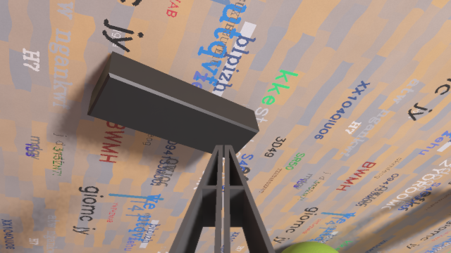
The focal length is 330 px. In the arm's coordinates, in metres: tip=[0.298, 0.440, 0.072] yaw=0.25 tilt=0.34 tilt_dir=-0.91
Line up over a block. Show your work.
Block: at (169, 107)
Spot straight below the gripper: (208, 65)
Offset right in the picture ≈ -0.025 m
Offset up in the picture ≈ -0.011 m
Picture right, in the arm's axes = (cos(yaw), sin(yaw)) = (cos(0.25), sin(0.25)) = (0.969, 0.247)
Picture up, in the arm's axes = (-sin(yaw), cos(yaw)) = (-0.247, 0.969)
Move = offset right × picture right + offset up × picture up = -0.025 × (0.969, 0.247) + (-0.011) × (-0.247, 0.969) = (-0.022, -0.017) m
Target = tip + move = (0.298, 0.440) + (-0.022, -0.017) = (0.276, 0.423) m
Length of the move = √((-0.022)² + (-0.017)²) = 0.028 m
Already lined up (within 0.02 m)? 0.028 ≥ 0.02, so no
